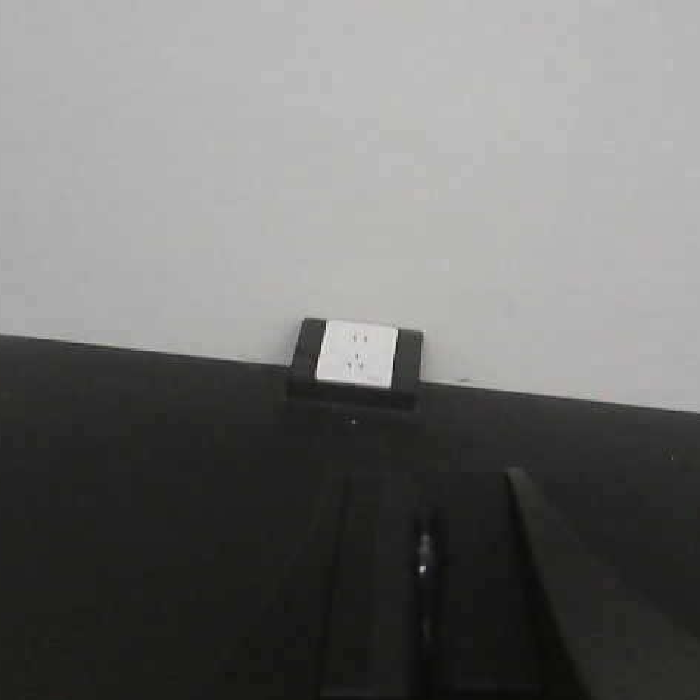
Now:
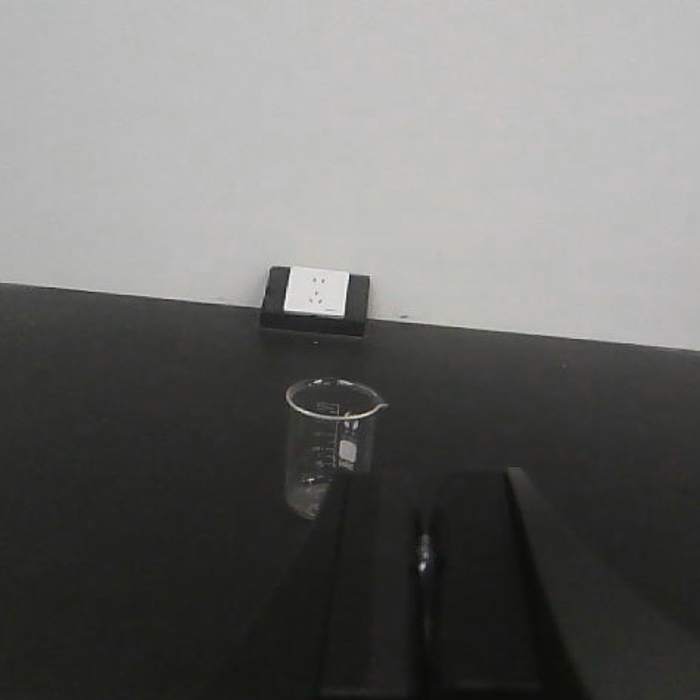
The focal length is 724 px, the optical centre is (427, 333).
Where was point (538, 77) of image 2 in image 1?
[641, 89]
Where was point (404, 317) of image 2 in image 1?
[464, 380]
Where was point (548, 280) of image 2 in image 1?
[643, 339]
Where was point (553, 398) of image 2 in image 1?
[659, 519]
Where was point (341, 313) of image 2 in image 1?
[386, 382]
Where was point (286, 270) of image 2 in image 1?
[321, 324]
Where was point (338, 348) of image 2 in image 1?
[381, 432]
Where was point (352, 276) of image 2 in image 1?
[402, 332]
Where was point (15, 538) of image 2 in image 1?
out of view
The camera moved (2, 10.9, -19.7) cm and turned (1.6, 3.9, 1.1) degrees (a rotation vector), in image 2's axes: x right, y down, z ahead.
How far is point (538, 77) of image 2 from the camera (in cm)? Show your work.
Same point in image 1: (641, 89)
Lens distortion: small
With the camera's turn undone = (641, 89) rotated by (-1.6, -3.9, -1.1) degrees = (582, 112)
Shift in x = 582 - 538 = 44 px
Pixels from centre = 582 - 427 = 155 px
Depth = (focal length · move right - pixels from centre · move ahead) / shift = (724 · 2 - 155 · (-19.7)) / 44 = (1448 - (-3053.5)) / 44 = 4501.5 / 44 = 102.3 cm
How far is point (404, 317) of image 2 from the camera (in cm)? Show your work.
Same point in image 1: (464, 380)
Lens distortion: small
With the camera's turn undone = (464, 380) rotated by (-1.6, -3.9, -1.1) degrees = (416, 400)
Shift in y = 400 - 317 = 83 px
Pixels from centre = 400 - 333 = 67 px
Depth = (focal length · move down - pixels from centre · move ahead) / shift = (724 · 10.9 - 67 · (-19.7)) / 83 = (7891.6 - (-1319.9)) / 83 = 9211.5 / 83 = 111.0 cm
